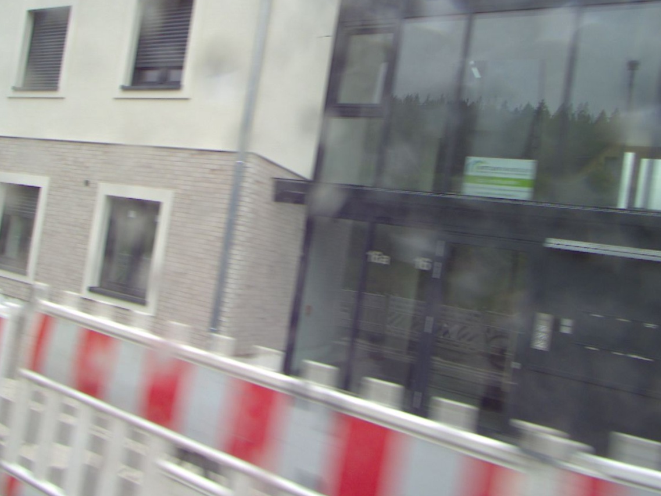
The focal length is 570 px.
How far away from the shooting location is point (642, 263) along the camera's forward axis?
6.95 meters

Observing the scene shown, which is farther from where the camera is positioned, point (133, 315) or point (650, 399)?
point (133, 315)

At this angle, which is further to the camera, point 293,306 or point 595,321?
point 293,306

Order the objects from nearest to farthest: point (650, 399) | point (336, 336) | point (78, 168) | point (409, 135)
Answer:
point (650, 399) → point (78, 168) → point (336, 336) → point (409, 135)

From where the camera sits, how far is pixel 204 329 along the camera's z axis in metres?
7.10

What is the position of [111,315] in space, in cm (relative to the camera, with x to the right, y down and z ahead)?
(-309, 91, 776)

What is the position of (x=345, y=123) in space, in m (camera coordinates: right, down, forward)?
(0.21, -1.99, 9.63)

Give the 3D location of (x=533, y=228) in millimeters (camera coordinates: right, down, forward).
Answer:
(2457, -227, 7420)

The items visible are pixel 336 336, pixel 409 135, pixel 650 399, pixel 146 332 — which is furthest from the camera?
pixel 409 135

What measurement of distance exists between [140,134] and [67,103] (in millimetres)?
1723

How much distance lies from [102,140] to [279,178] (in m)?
2.80

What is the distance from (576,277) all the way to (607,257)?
0.39 meters

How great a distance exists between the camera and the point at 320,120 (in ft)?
28.2

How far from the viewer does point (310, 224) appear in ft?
28.3

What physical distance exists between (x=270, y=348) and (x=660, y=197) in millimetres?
5026

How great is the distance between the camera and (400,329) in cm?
1422

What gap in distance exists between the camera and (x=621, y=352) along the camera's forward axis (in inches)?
274

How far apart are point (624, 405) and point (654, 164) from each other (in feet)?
8.65

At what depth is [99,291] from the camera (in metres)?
7.93

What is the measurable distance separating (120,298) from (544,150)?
7394 millimetres

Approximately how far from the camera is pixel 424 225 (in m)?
7.93

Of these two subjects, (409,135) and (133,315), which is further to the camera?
(409,135)

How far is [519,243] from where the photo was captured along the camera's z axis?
294 inches
